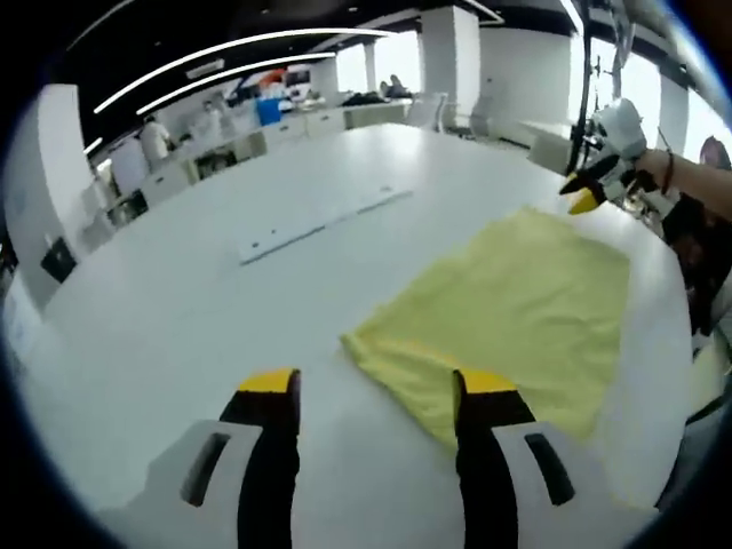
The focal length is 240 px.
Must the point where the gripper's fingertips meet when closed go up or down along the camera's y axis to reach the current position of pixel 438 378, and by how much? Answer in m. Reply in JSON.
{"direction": "down", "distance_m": 0.027}

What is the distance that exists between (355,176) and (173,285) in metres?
0.38

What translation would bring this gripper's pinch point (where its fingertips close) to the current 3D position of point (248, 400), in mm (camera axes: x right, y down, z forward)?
(-48, 1, -47)

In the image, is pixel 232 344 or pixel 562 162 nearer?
pixel 232 344

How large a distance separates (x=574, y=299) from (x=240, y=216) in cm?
50.5

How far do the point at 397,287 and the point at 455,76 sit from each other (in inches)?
170.03

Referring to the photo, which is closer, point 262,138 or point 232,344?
point 232,344

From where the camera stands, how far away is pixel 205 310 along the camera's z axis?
0.22 m

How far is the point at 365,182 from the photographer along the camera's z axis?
16.88 inches

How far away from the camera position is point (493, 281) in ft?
0.73

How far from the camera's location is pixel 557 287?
21.2cm

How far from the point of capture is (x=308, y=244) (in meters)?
0.30

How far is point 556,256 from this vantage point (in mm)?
247

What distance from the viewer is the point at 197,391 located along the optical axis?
152mm

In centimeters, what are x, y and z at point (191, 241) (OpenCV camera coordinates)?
(-32.0, -5.0, 33.5)

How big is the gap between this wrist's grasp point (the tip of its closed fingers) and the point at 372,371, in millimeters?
48

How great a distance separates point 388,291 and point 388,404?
0.355 feet

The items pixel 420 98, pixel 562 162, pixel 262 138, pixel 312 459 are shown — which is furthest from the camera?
pixel 420 98

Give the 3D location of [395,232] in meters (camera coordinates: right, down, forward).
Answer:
(0.025, -0.047, 0.303)

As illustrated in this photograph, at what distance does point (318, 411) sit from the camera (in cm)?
15.0

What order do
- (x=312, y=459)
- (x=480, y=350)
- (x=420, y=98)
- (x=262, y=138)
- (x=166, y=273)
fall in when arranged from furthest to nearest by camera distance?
(x=420, y=98) > (x=262, y=138) > (x=166, y=273) > (x=480, y=350) > (x=312, y=459)

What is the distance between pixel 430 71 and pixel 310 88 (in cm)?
291.8

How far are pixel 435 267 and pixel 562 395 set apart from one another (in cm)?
17.7

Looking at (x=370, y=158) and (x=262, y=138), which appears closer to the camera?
(x=370, y=158)

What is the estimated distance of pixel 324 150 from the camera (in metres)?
0.64

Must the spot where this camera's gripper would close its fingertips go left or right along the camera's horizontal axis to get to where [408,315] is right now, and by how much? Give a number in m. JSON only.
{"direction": "right", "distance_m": 0.032}

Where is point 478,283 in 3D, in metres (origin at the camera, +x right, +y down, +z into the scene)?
(0.102, 0.012, 0.224)
